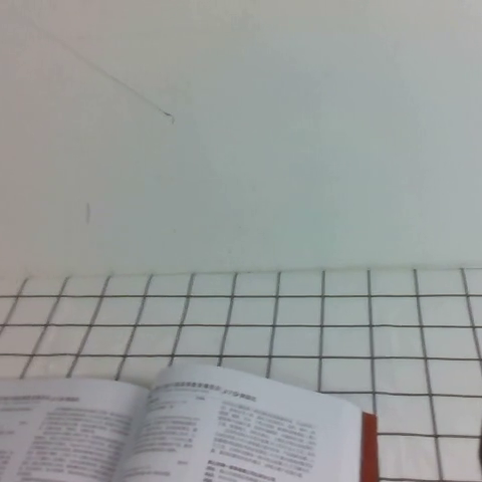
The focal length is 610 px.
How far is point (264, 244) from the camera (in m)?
0.637
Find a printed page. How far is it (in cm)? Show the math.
Pixel: (216, 424)
Opposite edges: (143, 423), (360, 423)
Size in the image = 360 − 143 = 217 px
Actual size ≈ 18.1 cm
Distance from the camera = focal length × actual size / size in the image = 610 × 18.1 / 217 = 50.9 cm
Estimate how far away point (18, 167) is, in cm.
58.9
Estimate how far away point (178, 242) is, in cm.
64.4
